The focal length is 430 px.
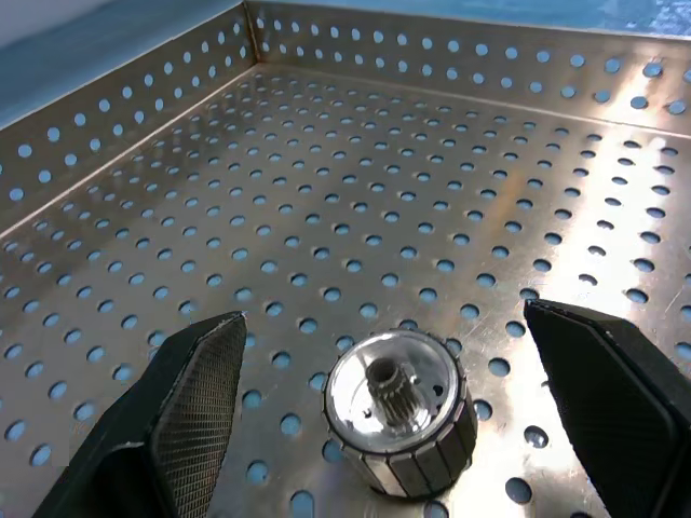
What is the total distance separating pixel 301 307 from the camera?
181 millimetres

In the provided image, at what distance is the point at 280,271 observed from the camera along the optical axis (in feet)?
0.64

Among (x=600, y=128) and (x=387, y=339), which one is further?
(x=600, y=128)

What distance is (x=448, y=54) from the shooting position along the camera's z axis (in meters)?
0.26

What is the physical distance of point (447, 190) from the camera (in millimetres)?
217

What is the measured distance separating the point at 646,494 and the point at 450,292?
0.378 feet

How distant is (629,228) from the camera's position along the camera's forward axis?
185 mm

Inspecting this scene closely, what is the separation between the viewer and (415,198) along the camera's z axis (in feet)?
0.71

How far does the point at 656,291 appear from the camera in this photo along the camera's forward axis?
0.16 meters

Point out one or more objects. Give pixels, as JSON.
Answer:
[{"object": "single metal roller", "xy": [400, 416]}]

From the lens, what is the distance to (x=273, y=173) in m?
0.24

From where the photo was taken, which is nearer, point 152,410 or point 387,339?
point 152,410

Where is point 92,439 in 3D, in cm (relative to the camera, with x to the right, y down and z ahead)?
(-3.7, 2.6, 6.1)

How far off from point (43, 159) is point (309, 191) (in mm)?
156

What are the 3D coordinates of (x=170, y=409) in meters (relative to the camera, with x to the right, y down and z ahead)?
(-0.027, 0.022, 0.065)

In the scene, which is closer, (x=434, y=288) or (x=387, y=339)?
(x=387, y=339)

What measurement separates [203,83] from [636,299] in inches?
11.63

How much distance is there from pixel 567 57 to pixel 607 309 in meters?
0.15
